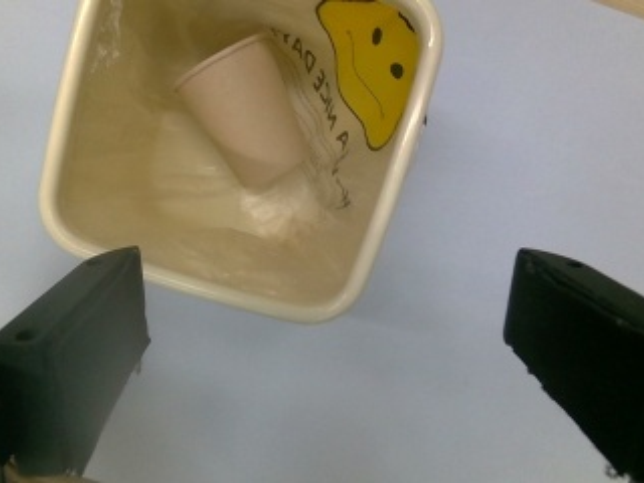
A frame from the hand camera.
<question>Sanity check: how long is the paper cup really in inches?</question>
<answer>~3.2 inches</answer>
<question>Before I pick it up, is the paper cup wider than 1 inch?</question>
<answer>Yes</answer>
